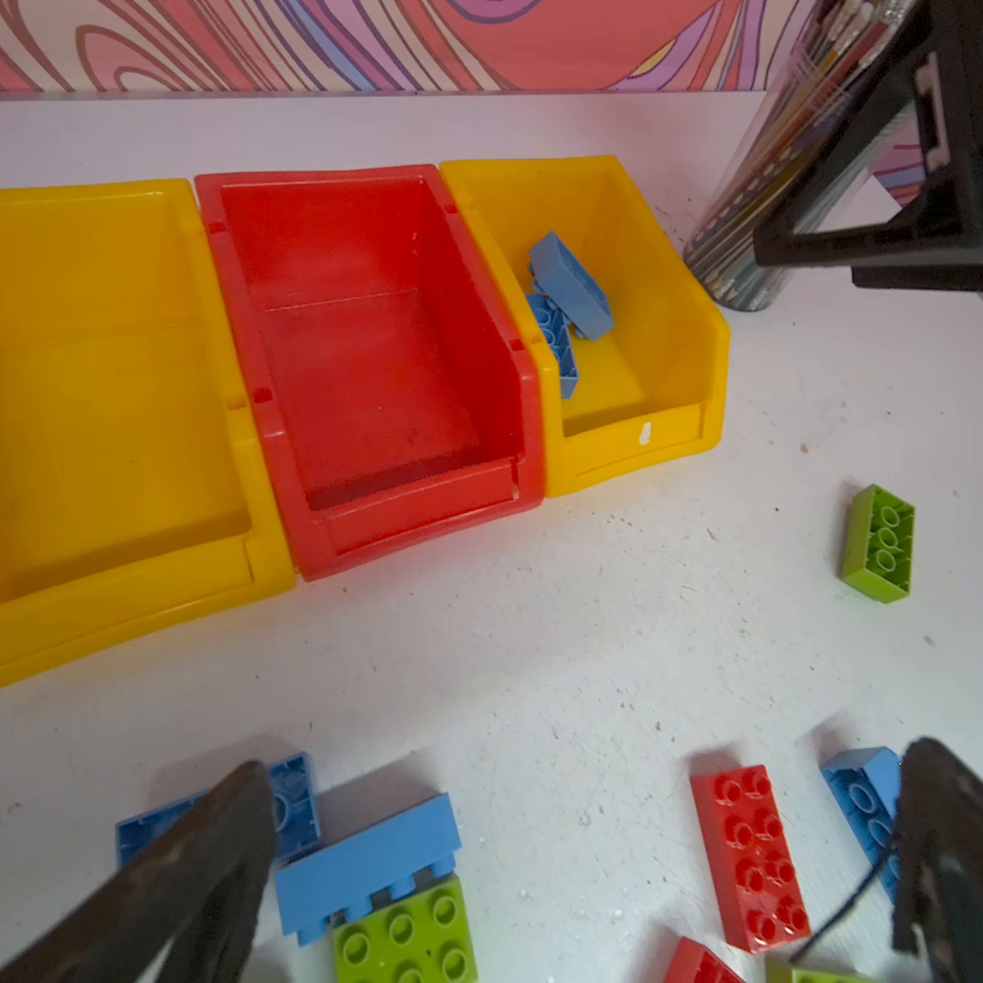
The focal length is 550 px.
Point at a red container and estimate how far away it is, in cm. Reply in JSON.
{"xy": [386, 363], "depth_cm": 33.0}
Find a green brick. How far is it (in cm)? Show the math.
Location: (408, 944)
Edges: (334, 953), (467, 928)
Apparent size = sqrt((467 - 334)^2 + (953 - 928)^2) = 135 px
Actual size: about 4.8 cm
Depth = focal length * actual size / apparent size = 550 * 4.8 / 135 = 19.6 cm
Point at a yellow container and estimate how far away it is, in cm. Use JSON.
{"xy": [47, 514], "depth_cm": 25.0}
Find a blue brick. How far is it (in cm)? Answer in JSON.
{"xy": [332, 882], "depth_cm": 19.6}
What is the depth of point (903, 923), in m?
0.084
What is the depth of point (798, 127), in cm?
34.0
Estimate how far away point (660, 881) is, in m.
0.249
